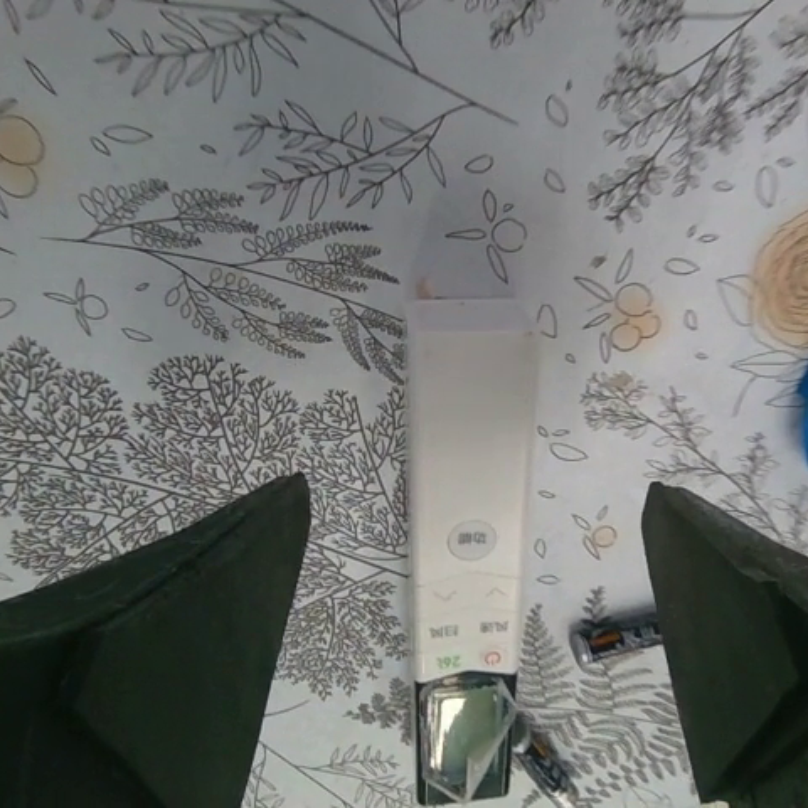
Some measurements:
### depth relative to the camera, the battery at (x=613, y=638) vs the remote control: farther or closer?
farther

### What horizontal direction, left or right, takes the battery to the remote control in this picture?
left

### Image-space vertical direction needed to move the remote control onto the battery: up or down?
down

